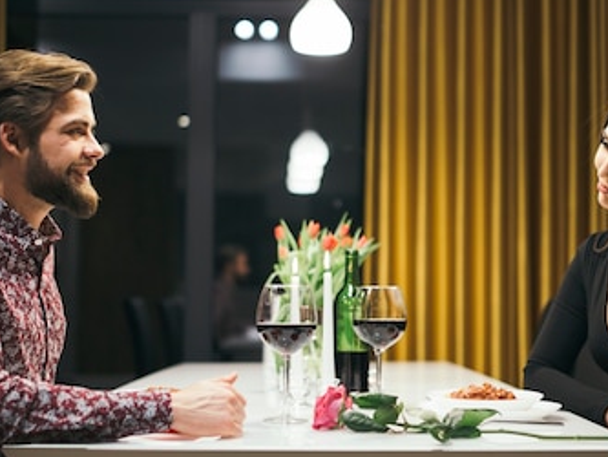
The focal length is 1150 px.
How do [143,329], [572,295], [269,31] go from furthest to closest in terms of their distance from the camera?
1. [269,31]
2. [143,329]
3. [572,295]

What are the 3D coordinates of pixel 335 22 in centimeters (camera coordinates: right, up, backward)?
(9, 59, -330)

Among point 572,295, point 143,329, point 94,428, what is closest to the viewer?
point 94,428

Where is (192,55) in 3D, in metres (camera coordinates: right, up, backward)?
(-0.47, 0.73, -4.90)

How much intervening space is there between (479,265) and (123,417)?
324 centimetres

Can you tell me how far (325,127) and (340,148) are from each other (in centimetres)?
17

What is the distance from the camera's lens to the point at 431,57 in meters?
4.66

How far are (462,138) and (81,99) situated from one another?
113 inches

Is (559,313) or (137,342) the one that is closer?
(559,313)

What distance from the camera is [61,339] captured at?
193 cm

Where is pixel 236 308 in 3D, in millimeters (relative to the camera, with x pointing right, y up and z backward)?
(-300, -353, -5126)

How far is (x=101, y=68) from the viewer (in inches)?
224

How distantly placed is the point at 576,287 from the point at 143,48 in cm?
397

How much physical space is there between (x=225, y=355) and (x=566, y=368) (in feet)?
9.47

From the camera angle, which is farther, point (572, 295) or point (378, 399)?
point (572, 295)

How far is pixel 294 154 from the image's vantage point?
4929 millimetres

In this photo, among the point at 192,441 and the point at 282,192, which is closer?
the point at 192,441

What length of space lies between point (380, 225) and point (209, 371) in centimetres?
154

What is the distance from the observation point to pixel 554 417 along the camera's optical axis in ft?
5.88

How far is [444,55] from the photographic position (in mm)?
4620

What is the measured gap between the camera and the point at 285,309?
1.74m

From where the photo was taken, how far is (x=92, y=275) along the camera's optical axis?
5755mm

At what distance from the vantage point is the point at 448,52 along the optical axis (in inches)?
184
